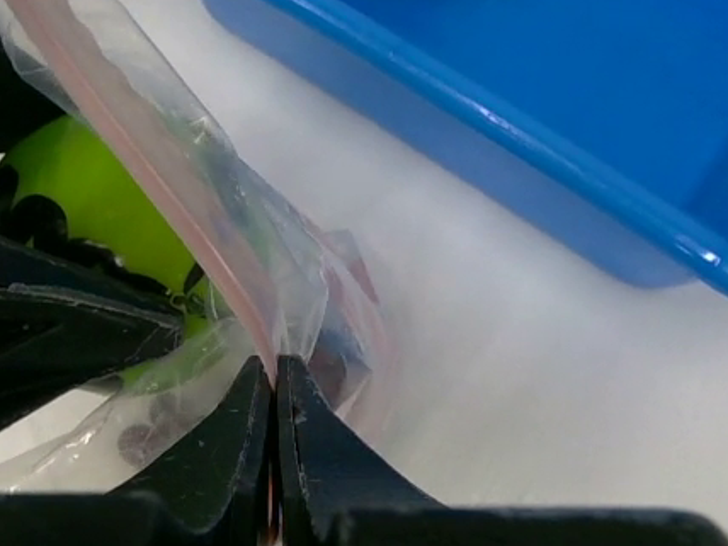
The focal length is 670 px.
the spot at (567, 87) camera range (metres): 0.416
farther object (the spot at (490, 477) | the spot at (429, 17)): spot at (429, 17)
the spot at (631, 497) distance from lens (metres): 0.357
camera-to-spot at (511, 70) distance (metres): 0.418
d_depth(the spot at (563, 87), the spot at (674, 517)) (metres): 0.379
line length the spot at (631, 497) to the spot at (567, 87) (metres): 0.236
Euclidean the spot at (563, 87)–the spot at (429, 17) (metres): 0.094
